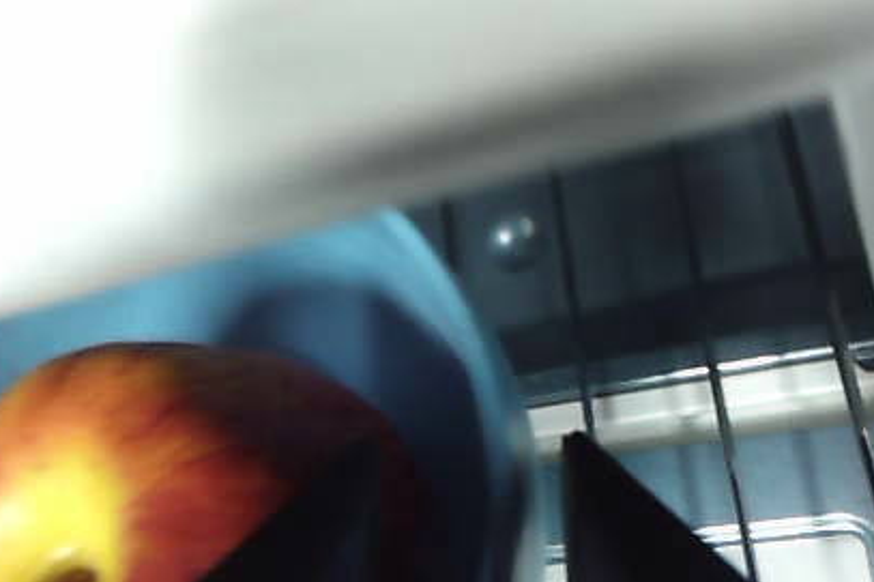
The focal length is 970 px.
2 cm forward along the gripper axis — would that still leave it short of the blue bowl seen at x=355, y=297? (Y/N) Y
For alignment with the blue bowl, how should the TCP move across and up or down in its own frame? Just 1.9 cm left and 0.7 cm up.
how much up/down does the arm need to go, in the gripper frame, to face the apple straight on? That's 0.2 cm up, gripper frame.
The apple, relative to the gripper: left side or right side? Left, that's it.
